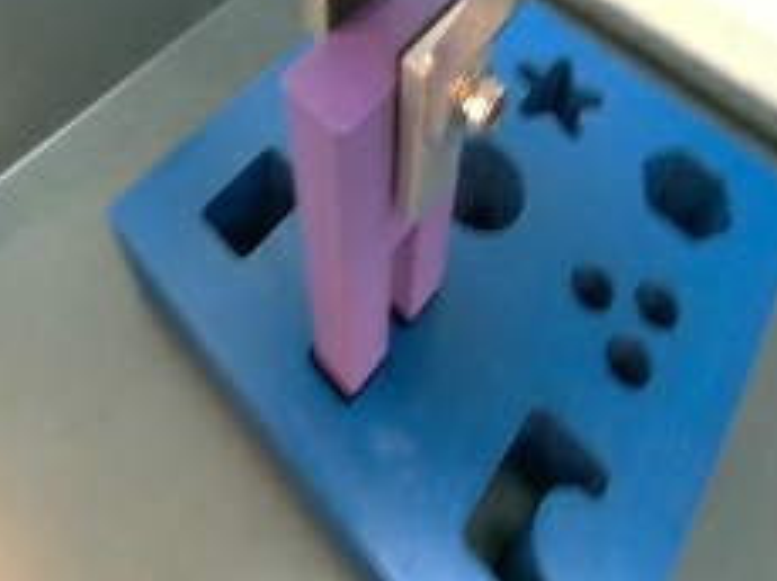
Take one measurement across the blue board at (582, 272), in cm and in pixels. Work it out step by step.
Physical size ≈ 24.0 cm
Opposite edges: (304, 488), (745, 148)
Size in pixels = sqrt((745 - 304)^2 + (488 - 148)^2) = 557 px
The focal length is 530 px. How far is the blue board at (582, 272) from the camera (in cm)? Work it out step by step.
Depth = focal length * physical size / size in pixels = 530 * 24.0 / 557 = 22.8 cm
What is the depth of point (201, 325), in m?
0.202
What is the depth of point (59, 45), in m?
0.297
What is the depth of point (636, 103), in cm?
26.5
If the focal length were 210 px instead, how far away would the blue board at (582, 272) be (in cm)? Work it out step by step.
Depth = focal length * physical size / size in pixels = 210 * 24.0 / 557 = 9.0 cm
